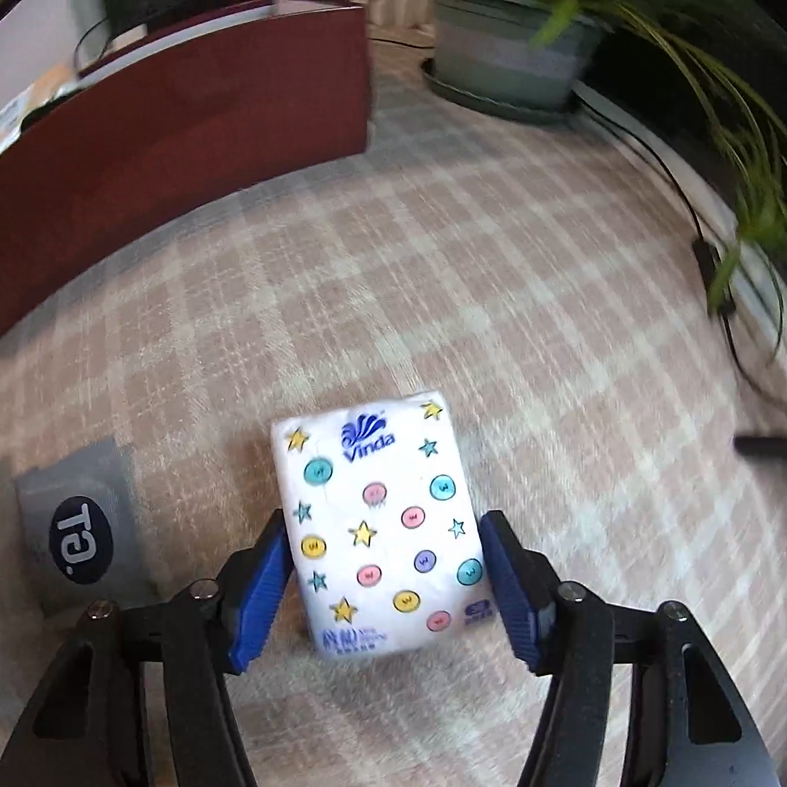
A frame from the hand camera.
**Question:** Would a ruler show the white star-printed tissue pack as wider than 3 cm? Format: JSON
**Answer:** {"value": true}

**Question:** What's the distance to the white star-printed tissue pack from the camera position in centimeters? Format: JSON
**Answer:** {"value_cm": 9.9}

